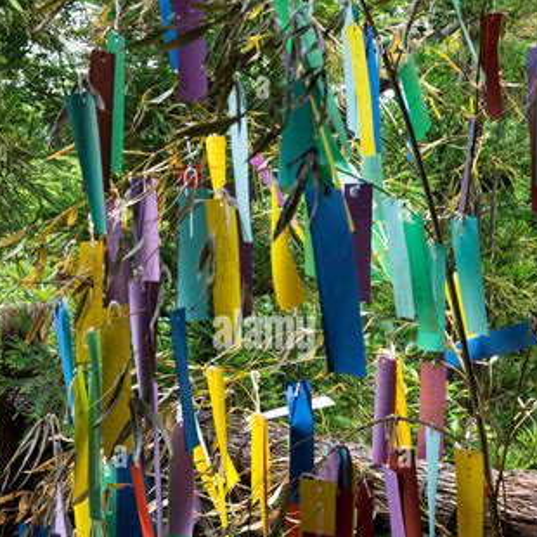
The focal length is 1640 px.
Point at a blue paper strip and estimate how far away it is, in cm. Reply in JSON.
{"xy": [336, 281], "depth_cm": 210.7}
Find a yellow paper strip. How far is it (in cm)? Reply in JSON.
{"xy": [82, 484], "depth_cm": 233.7}
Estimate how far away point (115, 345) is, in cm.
233.6
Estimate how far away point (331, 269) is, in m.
2.102
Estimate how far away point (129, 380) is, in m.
2.328
